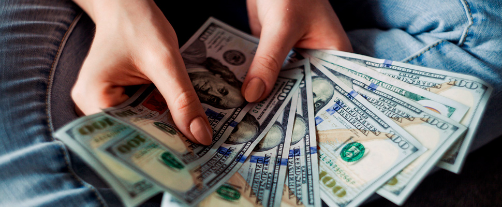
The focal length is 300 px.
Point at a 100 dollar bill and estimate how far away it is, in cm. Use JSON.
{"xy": [442, 88], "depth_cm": 21.6}
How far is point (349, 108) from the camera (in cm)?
23.6
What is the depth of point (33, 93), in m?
0.207
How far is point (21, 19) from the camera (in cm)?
22.3
